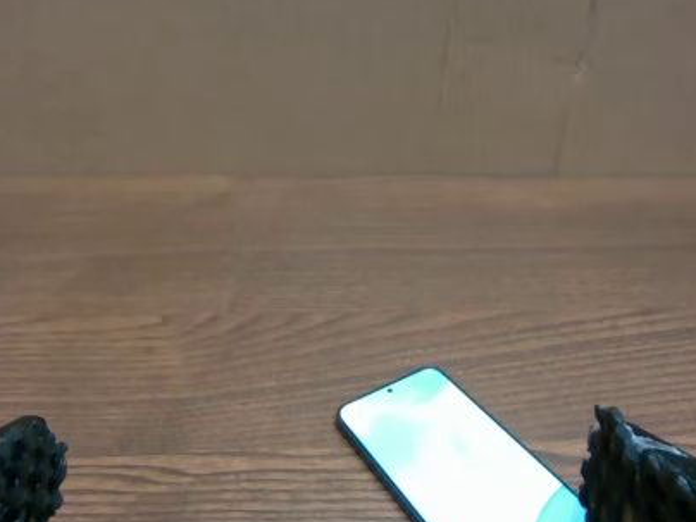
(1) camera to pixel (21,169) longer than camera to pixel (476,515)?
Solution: yes
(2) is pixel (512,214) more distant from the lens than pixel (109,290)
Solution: yes
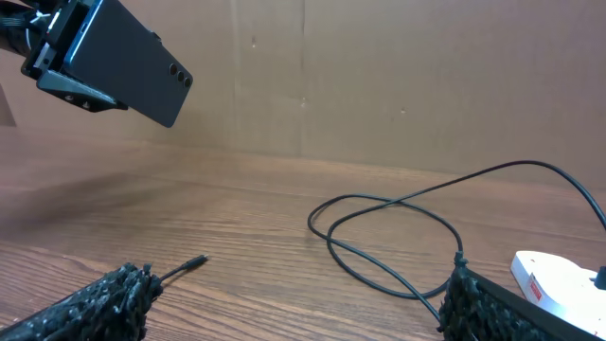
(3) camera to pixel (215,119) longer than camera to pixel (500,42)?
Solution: yes
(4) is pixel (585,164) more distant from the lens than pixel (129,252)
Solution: yes
